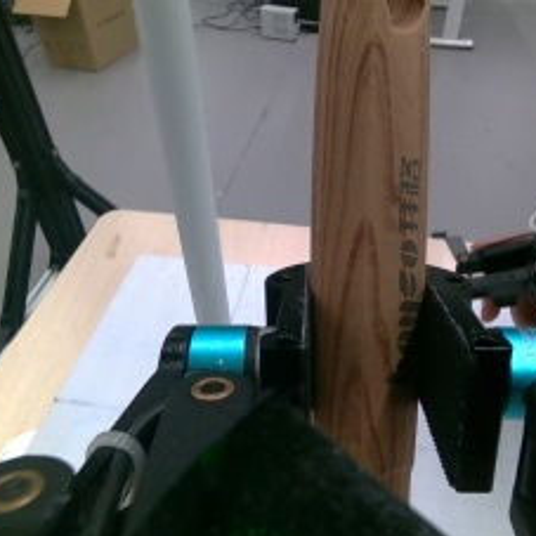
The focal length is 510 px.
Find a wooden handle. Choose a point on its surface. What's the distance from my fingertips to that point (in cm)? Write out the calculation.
Where the fingertips would meet: pixel (357, 317), depth ≈ 11.4 cm
Wooden handle: pixel (371, 107), depth ≈ 8.7 cm
Ahead = object depth - fingertip depth = 8.7 - 11.4 = -2.7 cm
Right of the fingertips ≈ 0.0 cm
Down from the fingertips ≈ -3.7 cm
Distance = sqrt(ahead^2 + right^2 + down^2) = sqrt((-2.7)^2 + 0.0^2 + (-3.7)^2) = 4.6 cm
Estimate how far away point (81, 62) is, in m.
2.389
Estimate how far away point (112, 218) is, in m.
0.659
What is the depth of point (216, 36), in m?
2.786
